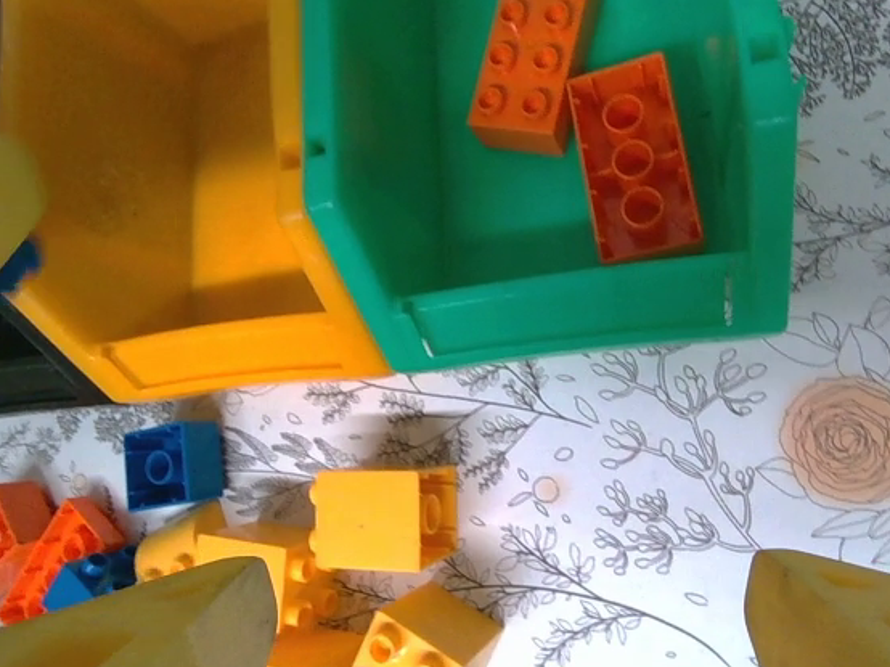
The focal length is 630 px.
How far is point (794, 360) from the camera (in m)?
0.198
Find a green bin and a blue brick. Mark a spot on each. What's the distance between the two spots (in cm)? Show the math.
Green bin: pixel (547, 320), depth ≈ 18.4 cm
Blue brick: pixel (174, 465), depth ≈ 24.4 cm
Offset across the image ≈ 15.2 cm
Depth offset = 24.4 − 18.4 = 6.0 cm
Straight-line distance = √(offset across the image² + depth offset²) = √(15.2² + 6.0²) = 16.3 cm
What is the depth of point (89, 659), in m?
0.071
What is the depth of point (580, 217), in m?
0.221
